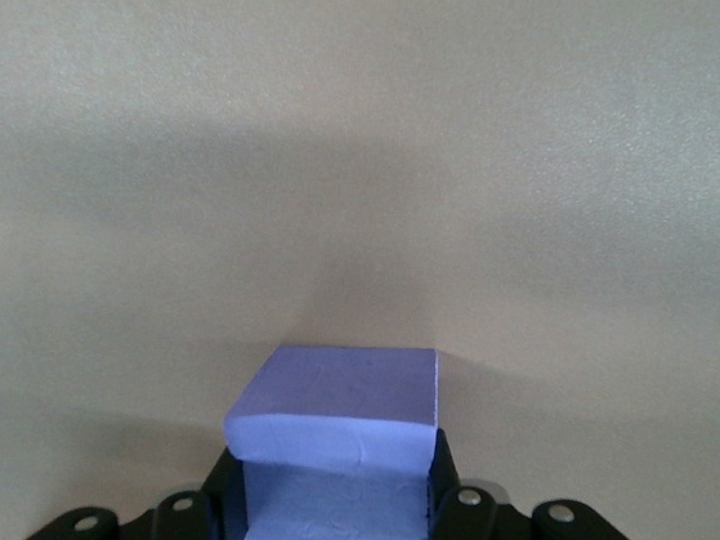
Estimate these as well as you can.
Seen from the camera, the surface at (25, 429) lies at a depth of 21.0 centimeters.
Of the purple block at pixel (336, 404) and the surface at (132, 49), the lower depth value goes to the purple block at pixel (336, 404).
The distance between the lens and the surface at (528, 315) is 17.5 centimeters.
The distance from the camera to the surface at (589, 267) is 16.8 centimeters.
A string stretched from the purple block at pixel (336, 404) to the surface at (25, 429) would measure 15.6 centimeters.
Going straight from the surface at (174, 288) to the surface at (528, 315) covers 13.0 centimeters.
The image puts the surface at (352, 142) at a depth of 17.0 centimeters.
